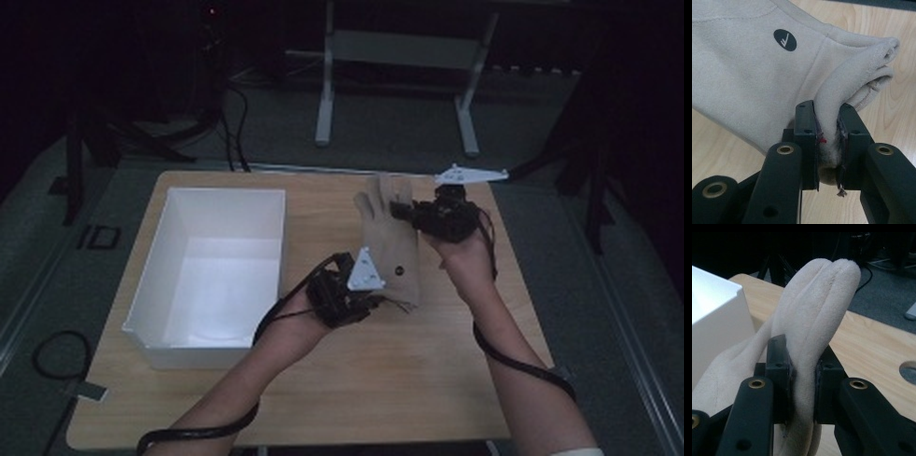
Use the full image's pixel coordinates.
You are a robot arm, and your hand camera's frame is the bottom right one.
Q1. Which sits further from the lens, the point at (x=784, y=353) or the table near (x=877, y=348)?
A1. table near (x=877, y=348)

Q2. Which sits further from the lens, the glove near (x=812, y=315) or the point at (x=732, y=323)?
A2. point at (x=732, y=323)

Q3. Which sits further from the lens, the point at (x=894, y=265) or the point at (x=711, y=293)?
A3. point at (x=894, y=265)

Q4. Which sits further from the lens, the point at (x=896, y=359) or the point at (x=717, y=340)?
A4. point at (x=896, y=359)

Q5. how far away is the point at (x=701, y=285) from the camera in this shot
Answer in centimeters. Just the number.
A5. 37.6

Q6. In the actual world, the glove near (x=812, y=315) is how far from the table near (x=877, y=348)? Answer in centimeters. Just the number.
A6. 33.0

